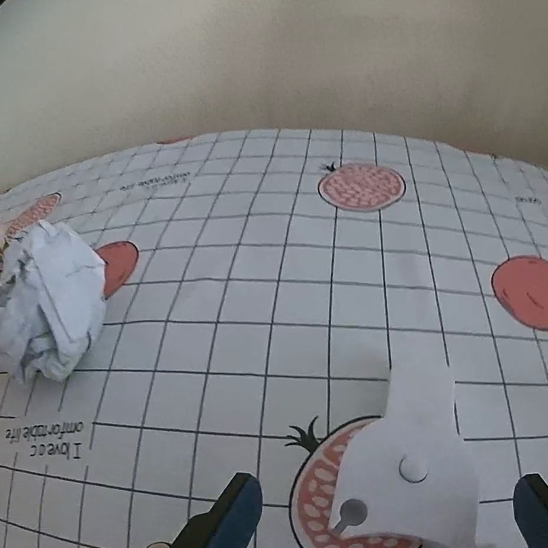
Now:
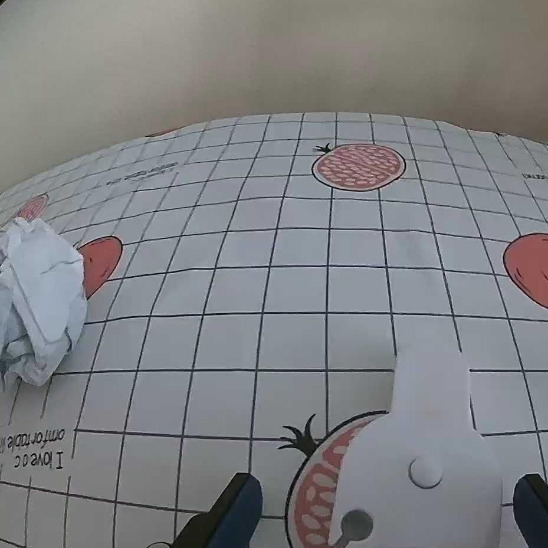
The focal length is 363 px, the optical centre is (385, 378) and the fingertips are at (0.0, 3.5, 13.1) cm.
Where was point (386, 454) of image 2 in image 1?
[380, 453]
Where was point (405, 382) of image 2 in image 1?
[398, 391]
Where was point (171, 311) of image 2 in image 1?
[187, 317]
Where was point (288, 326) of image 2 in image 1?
[295, 337]
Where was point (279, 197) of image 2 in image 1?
[287, 214]
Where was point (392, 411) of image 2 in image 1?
[386, 416]
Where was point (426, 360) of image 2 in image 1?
[417, 371]
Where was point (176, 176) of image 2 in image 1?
[189, 186]
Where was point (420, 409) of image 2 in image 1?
[410, 414]
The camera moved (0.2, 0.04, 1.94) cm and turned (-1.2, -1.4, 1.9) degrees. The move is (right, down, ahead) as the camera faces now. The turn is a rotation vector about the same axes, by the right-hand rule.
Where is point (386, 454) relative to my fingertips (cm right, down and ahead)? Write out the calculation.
Match in image 1: (380, 453)
Lens distortion: small
Without the rotation = (380, 453) rotated by (1.2, 1.4, -1.9) degrees = (391, 445)
Shift in y = 445 - 454 = -9 px, too small to triangulate
Depth ≈ 11.1 cm
Right of the camera = (x - centre x) · depth / focal length = (386 - 385) · 11.1 / 363 = 0.0 cm
Down from the camera = (y - centre y) · depth / focal length = (454 - 378) · 11.1 / 363 = 2.3 cm
Offset = (right, down, depth) - fingertips = (0.0, 2.3, 11.1) - (0.0, 3.5, 13.1) = (0.0, -1.2, -2.0) cm
If I closed now, would that point be between the fingertips? maybe
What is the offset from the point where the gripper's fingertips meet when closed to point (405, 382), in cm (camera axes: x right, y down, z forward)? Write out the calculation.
Match in image 1: (398, 391)
Lens distortion: small
Without the rotation = (398, 391) rotated by (1.2, 1.4, -1.9) degrees = (407, 383)
Shift in x = 407 - 405 = 2 px, too small to triangulate
Depth ≈ 12.9 cm
Right of the camera = (x - centre x) · depth / focal length = (405 - 385) · 12.9 / 363 = 0.7 cm
Down from the camera = (y - centre y) · depth / focal length = (382 - 378) · 12.9 / 363 = 0.1 cm
Offset = (right, down, depth) - fingertips = (0.7, 0.1, 12.9) - (0.0, 3.5, 13.1) = (0.7, -3.4, -0.2) cm
If I closed now, would that point be between the fingertips? no
